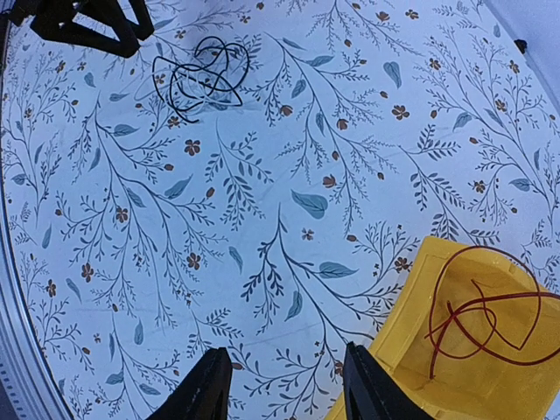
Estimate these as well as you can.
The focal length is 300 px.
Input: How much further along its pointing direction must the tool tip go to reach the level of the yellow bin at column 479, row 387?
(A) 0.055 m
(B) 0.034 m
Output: A
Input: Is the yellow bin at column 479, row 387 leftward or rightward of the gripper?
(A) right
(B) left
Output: A
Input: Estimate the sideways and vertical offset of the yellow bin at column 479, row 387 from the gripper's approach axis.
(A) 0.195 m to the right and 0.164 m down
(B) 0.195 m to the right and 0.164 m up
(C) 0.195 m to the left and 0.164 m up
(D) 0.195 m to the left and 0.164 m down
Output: A
